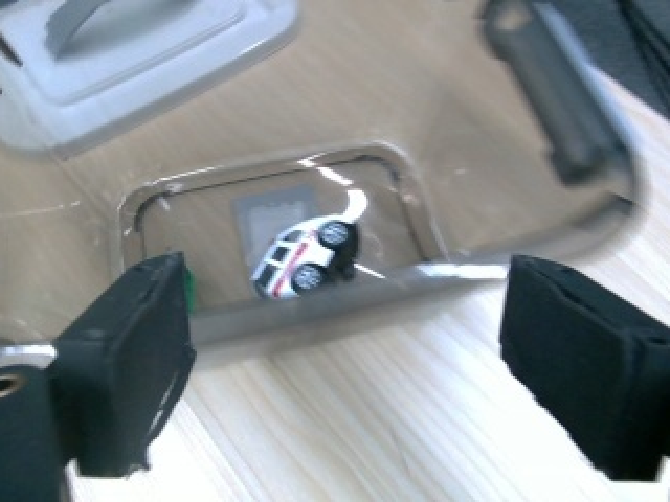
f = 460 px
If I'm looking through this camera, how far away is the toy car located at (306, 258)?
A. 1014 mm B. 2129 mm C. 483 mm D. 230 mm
D
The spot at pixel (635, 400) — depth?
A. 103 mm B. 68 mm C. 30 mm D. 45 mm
B
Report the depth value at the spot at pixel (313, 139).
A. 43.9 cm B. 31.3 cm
B
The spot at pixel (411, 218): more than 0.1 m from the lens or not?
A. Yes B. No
A
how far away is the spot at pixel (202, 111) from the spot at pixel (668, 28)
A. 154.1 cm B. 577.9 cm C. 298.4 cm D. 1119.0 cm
A
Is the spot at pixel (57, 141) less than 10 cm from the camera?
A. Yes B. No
B
